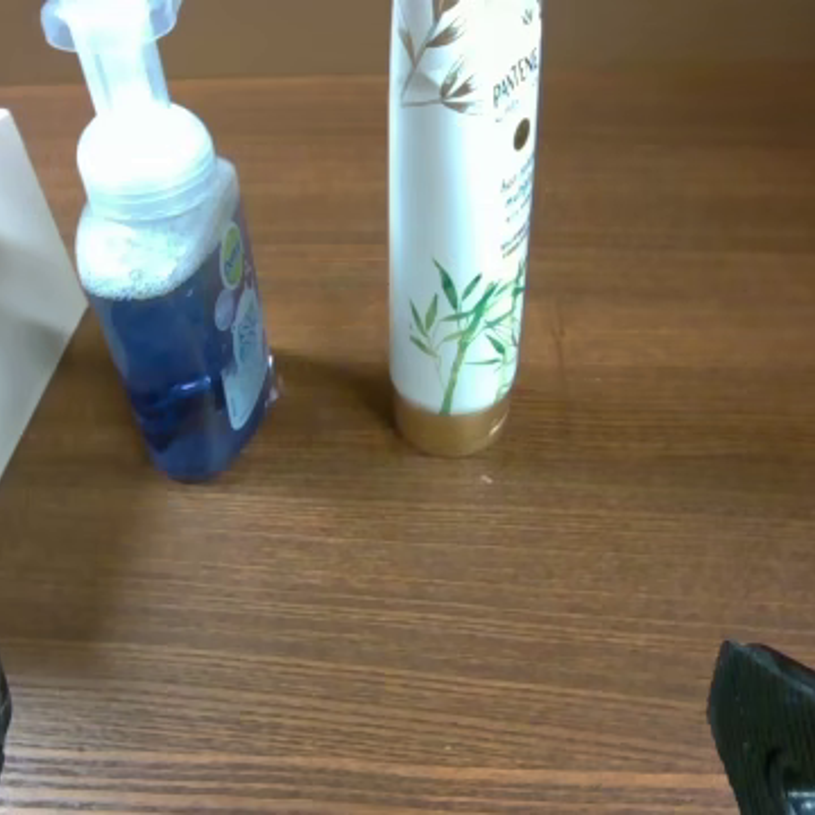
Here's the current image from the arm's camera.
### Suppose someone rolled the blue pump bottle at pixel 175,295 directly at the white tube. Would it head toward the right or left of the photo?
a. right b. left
a

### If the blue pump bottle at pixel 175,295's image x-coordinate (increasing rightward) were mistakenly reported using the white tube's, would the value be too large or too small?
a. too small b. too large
b

